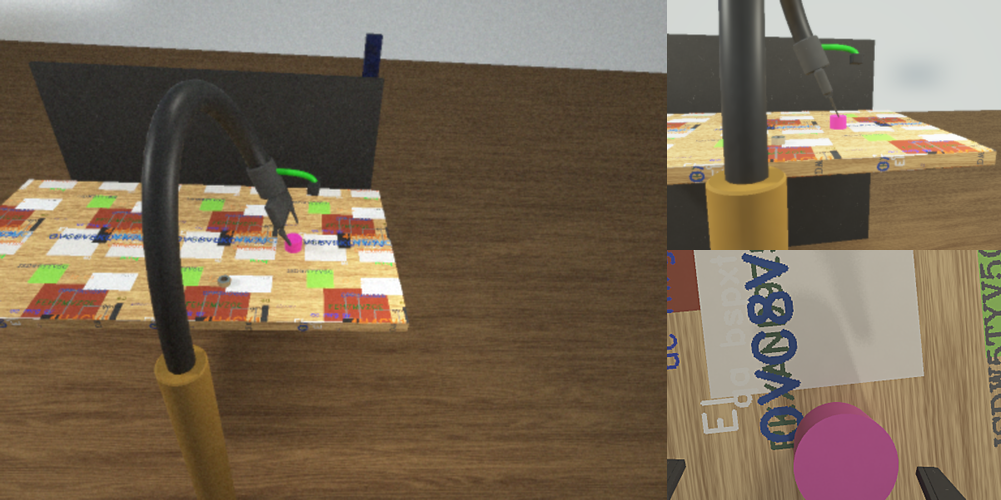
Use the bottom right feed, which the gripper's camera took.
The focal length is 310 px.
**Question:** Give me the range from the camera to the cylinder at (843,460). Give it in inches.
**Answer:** 5.0 in

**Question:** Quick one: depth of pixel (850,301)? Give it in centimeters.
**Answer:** 15.4 cm

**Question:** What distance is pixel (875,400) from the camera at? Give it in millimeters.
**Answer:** 159 mm

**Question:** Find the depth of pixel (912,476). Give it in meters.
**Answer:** 0.164 m

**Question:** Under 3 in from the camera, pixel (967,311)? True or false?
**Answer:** false

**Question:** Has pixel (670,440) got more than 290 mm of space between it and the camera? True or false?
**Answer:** false

